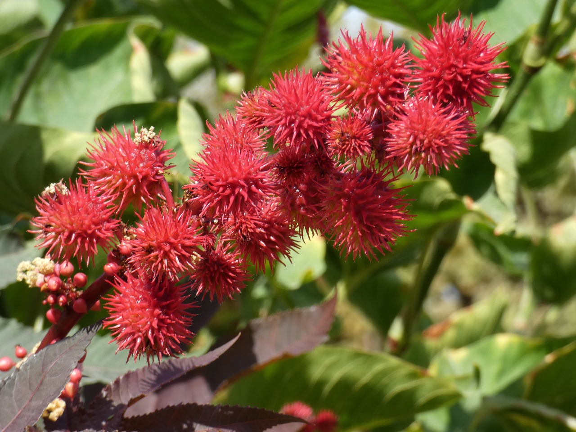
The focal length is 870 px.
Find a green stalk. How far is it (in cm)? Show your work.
Position in the image: (427, 278)
Edge pixels: (396, 353), (453, 222)
Apparent size = sqrt((453 - 396)^2 + (353 - 222)^2) = 143 px
Physical size: about 7.8 cm
Depth = focal length * physical size / apparent size = 870 * 7.8 / 143 = 47.5 cm
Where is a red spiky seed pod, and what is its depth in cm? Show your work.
Position in the image: (458, 64)
Edge pixels: (431, 27), (487, 104)
Apparent size = sqrt((487 - 431)^2 + (104 - 27)^2) = 95 px
Physical size: about 2.9 cm
Depth = focal length * physical size / apparent size = 870 * 2.9 / 95 = 26.6 cm
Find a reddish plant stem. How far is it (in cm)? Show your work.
Position in the image: (75, 316)
Edge pixels: (37, 351), (110, 276)
Apparent size = sqrt((110 - 37)^2 + (351 - 276)^2) = 105 px
Physical size: about 3.2 cm
Depth = focal length * physical size / apparent size = 870 * 3.2 / 105 = 26.5 cm
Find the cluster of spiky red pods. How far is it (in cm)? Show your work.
Position in the image: (267, 180)
Edge pixels: (45, 290), (501, 48)
Apparent size = sqrt((501 - 45)^2 + (290 - 48)^2) = 516 px
Physical size: about 15.5 cm
Depth = focal length * physical size / apparent size = 870 * 15.5 / 516 = 26.1 cm
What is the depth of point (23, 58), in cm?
52.6
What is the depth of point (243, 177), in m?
0.253
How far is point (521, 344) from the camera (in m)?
0.486
